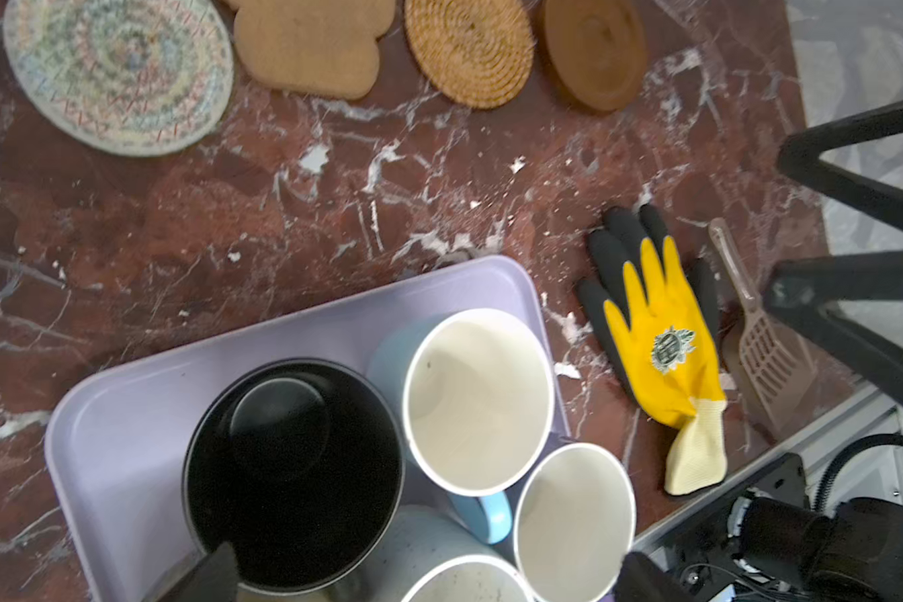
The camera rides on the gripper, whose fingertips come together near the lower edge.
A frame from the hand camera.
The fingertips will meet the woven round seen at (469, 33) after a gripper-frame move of four centimetres to the right, twelve centimetres up and thirty-three centimetres forward.
